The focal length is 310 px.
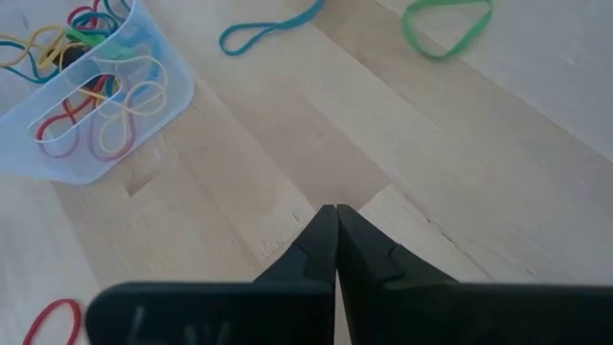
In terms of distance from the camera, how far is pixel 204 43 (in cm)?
25.9

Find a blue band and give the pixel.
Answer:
(291, 23)

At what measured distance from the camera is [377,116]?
207 mm

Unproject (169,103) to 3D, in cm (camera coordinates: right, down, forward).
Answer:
(-10.7, -5.3, 24.3)

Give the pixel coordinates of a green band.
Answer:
[445,24]

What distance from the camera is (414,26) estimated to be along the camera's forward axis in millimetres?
226

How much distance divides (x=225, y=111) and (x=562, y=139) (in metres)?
0.217

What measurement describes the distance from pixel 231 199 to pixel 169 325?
0.175 meters

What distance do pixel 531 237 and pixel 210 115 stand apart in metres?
0.218

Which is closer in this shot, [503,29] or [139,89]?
[503,29]

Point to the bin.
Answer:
(87, 91)

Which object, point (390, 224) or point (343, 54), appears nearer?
point (390, 224)

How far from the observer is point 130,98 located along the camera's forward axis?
0.827 feet

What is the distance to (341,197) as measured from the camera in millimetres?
194

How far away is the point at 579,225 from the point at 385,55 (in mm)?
154

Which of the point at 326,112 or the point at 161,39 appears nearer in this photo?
the point at 326,112

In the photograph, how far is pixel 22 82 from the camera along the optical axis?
27.9 centimetres

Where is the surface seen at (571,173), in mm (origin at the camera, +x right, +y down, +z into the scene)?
(148, 1, 173)

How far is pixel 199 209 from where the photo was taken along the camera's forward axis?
0.209 m

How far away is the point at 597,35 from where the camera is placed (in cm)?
19.7
